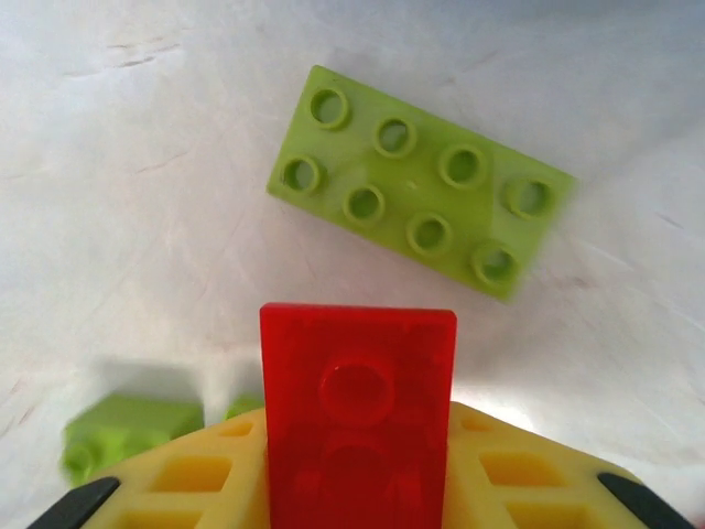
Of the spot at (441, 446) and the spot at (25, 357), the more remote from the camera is the spot at (25, 357).
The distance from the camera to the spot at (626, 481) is 2.4 inches.
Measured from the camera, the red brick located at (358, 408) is 2.6 inches away.
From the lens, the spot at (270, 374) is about 2.7 inches away.
